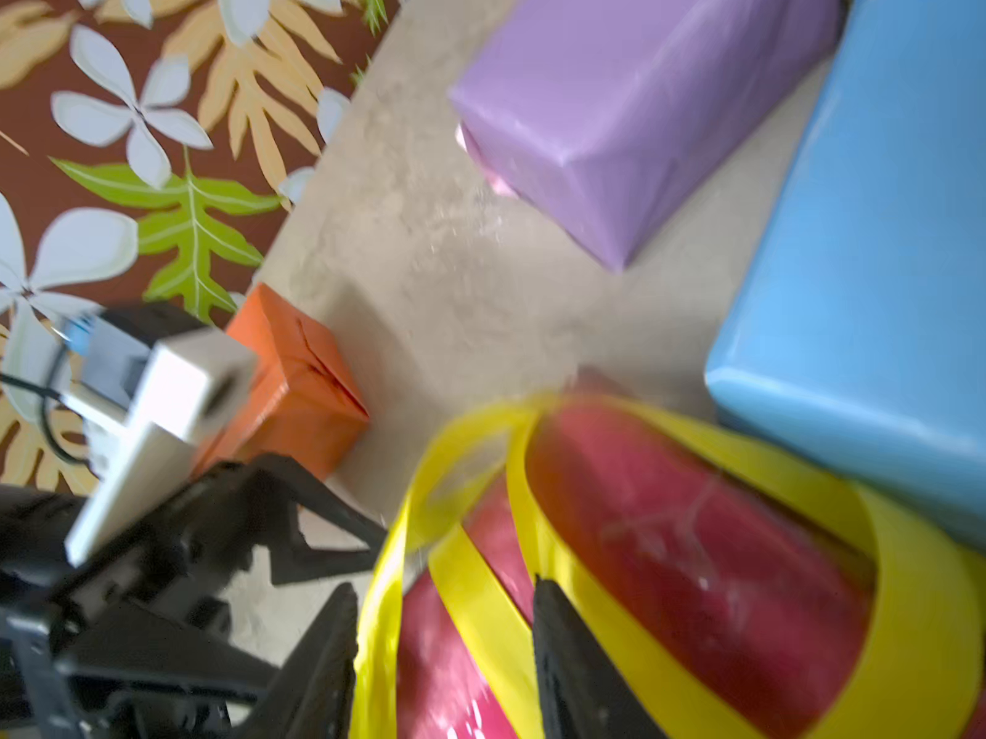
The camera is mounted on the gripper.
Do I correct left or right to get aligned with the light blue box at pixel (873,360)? Right.
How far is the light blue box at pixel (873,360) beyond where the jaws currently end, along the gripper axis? About 27 mm.
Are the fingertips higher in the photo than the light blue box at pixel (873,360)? No.
